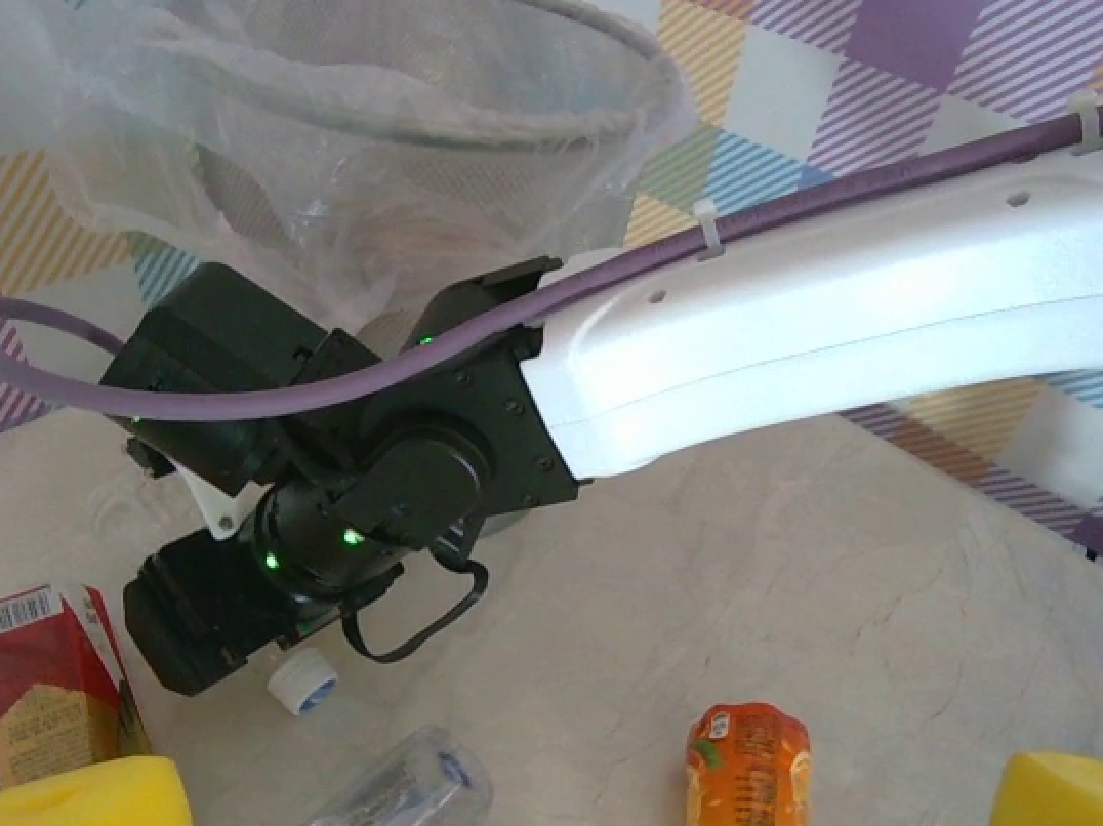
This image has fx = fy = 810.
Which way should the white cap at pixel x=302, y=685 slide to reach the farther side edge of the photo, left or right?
right

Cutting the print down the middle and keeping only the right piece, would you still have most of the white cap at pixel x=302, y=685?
no

